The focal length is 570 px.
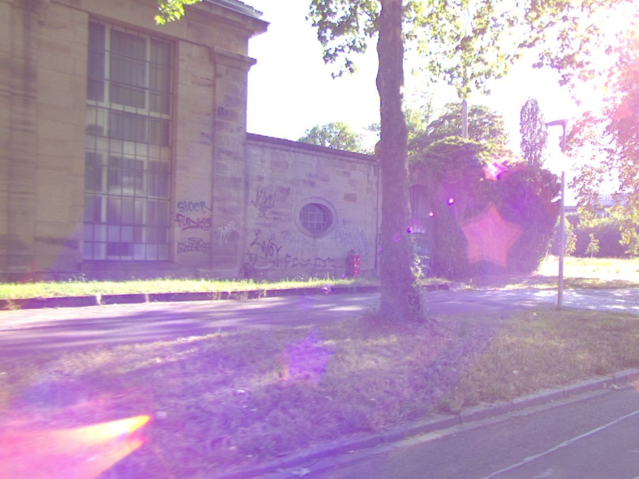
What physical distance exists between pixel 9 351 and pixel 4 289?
14.3ft

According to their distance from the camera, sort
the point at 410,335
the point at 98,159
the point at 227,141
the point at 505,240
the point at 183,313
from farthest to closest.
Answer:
the point at 505,240, the point at 227,141, the point at 98,159, the point at 183,313, the point at 410,335

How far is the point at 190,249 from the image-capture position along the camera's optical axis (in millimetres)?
17193

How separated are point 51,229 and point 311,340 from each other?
9824 millimetres

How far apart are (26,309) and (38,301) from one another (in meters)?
0.38

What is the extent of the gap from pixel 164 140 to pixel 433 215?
489 inches

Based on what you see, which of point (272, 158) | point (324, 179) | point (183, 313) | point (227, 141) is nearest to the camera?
point (183, 313)

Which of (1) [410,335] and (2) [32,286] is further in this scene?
(2) [32,286]

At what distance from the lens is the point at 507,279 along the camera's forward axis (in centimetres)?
2389

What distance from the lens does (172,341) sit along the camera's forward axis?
812cm

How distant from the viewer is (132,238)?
16.5 metres

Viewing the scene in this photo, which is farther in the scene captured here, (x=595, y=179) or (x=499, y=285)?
(x=595, y=179)

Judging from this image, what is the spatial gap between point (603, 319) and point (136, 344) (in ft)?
28.9

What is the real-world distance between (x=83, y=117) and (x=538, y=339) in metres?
12.4

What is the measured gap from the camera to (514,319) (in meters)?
10.9

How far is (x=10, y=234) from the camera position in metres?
14.2

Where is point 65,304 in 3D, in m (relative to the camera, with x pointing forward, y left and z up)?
(11.68, 4.98, -1.24)

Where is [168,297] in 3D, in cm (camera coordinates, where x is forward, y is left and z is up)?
(1300, 333, -123)

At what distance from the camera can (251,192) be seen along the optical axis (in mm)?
18621

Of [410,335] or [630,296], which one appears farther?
[630,296]

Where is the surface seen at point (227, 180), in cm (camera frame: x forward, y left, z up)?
(1785, 277, 174)

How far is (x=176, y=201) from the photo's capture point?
55.6ft

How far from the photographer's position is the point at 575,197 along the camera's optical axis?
1234 inches
